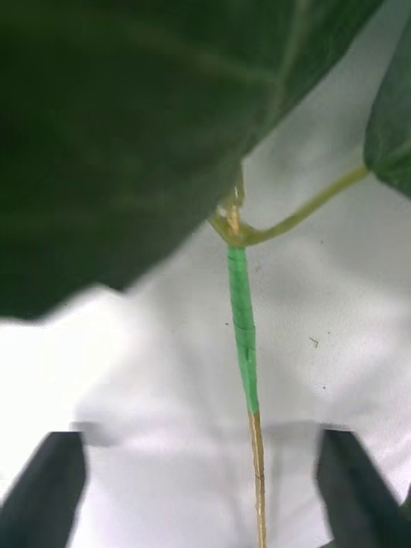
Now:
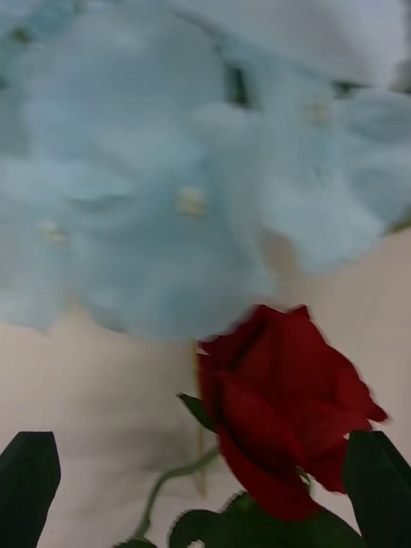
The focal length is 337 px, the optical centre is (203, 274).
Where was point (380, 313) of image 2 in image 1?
out of view
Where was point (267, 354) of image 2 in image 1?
out of view
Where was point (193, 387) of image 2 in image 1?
out of view
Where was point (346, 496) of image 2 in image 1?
out of view
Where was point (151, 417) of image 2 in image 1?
out of view
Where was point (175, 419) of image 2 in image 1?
out of view
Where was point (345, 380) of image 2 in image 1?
out of view
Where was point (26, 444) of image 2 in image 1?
on the gripper
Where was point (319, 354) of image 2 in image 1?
out of view
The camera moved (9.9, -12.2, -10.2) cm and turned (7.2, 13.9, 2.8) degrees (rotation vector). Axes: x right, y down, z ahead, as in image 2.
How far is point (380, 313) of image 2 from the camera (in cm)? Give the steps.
In image 1: out of view, so can't triangulate
Estimated depth ≈ 20.2 cm
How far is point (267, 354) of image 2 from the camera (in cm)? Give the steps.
In image 1: out of view, so can't triangulate
Estimated depth ≈ 14.2 cm
